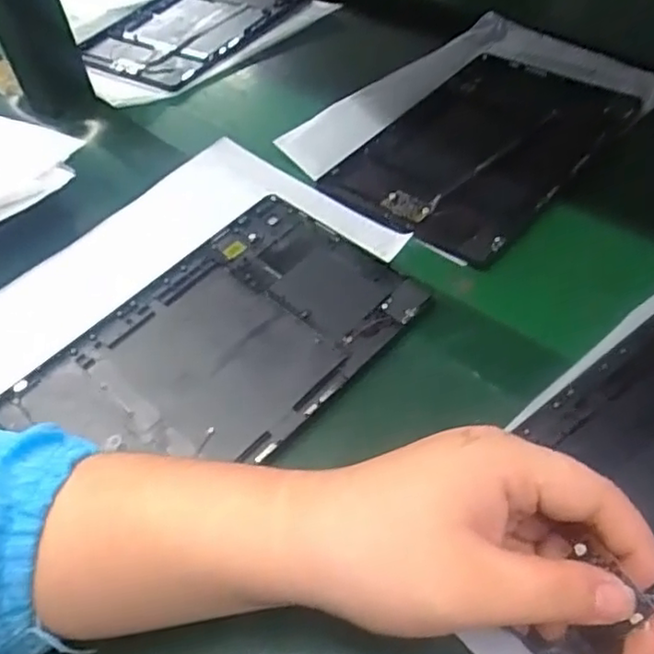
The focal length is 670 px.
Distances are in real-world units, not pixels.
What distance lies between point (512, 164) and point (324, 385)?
0.813 ft

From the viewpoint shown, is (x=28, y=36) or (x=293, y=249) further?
(x=28, y=36)

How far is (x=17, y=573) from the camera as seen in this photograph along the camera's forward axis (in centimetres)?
26.9

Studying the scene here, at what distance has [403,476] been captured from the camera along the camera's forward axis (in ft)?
0.867

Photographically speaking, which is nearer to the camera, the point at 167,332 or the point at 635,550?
the point at 635,550

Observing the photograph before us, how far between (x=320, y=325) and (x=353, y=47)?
0.412 meters

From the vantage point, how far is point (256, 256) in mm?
457

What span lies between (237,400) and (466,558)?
0.182m

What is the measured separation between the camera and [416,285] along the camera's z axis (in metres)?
0.420

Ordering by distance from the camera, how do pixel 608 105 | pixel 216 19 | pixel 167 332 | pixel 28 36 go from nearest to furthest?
pixel 167 332 → pixel 608 105 → pixel 28 36 → pixel 216 19

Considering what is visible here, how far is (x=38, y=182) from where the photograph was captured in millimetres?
476

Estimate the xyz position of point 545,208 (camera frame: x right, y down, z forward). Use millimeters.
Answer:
(159, -86, 483)

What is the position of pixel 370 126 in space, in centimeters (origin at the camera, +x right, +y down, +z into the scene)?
(3.6, -16.5, 55.2)

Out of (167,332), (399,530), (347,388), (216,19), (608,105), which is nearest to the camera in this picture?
(399,530)

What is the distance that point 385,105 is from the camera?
57.1cm

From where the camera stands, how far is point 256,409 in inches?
14.98

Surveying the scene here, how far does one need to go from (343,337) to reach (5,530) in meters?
0.208

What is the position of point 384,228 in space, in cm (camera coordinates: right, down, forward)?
(4.1, -7.0, 47.4)

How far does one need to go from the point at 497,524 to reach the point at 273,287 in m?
0.231

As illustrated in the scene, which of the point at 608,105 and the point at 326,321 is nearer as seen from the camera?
the point at 326,321

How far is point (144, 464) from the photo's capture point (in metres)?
0.298

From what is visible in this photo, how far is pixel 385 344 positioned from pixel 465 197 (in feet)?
0.514

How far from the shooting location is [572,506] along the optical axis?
259 millimetres
